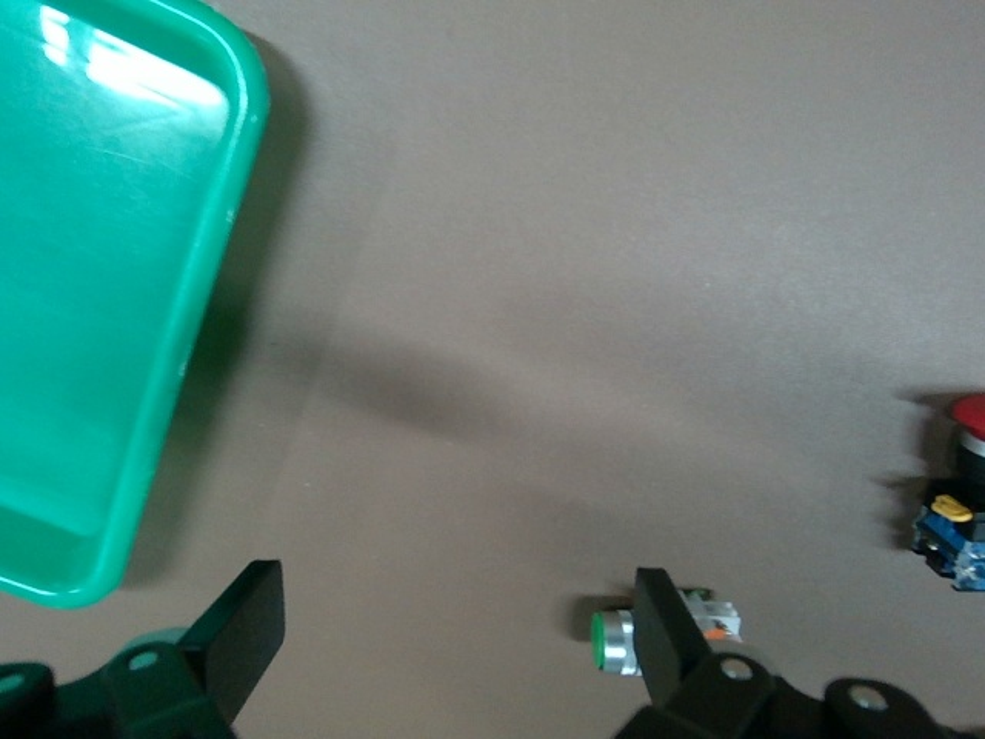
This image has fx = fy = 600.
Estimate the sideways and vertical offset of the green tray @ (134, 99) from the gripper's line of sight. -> 0.128m left, 0.162m up
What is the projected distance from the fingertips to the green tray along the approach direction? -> Approximately 0.076m
